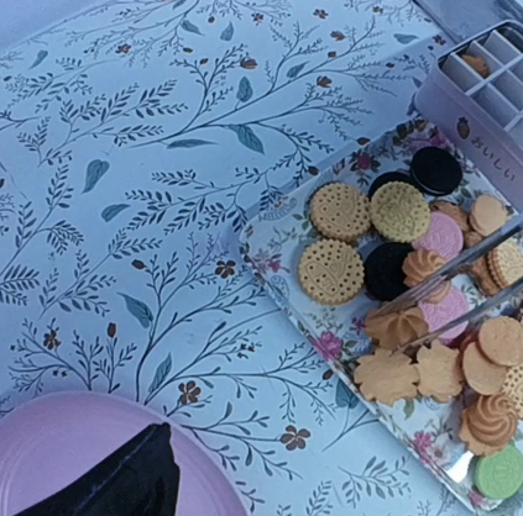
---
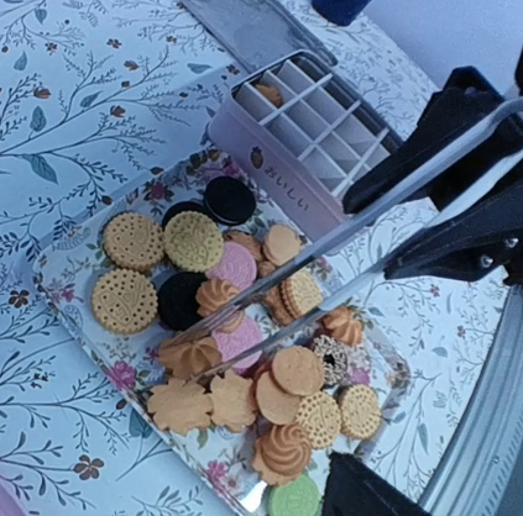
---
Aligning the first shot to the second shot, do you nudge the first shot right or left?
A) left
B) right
A) left
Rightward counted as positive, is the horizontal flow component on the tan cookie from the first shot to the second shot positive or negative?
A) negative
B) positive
A) negative
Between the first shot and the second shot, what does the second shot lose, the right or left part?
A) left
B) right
A) left
